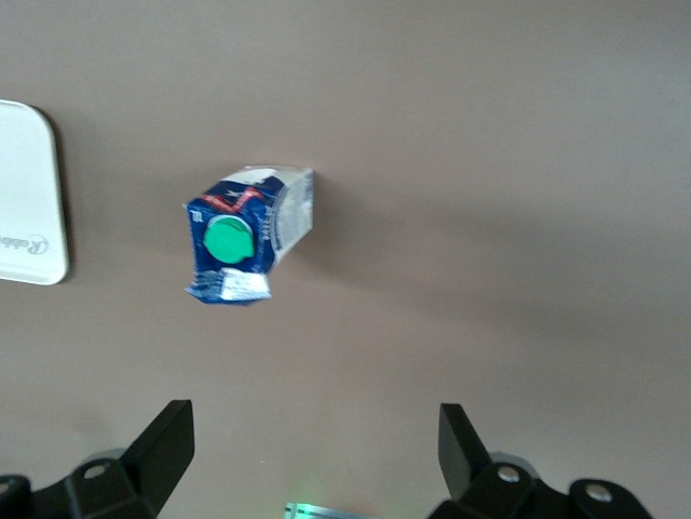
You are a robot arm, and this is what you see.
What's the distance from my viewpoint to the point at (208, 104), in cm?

That's 45.1 centimeters.

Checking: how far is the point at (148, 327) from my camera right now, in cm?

The depth is 55.9 centimeters.

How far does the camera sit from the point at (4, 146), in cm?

Roughly 48.1 centimeters.

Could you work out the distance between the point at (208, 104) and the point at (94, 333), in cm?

About 35.4 centimeters, straight-line.

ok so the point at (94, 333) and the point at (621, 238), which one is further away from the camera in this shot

That's the point at (94, 333).

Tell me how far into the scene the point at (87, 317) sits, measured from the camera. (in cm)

Somewhere near 56.1 centimeters.

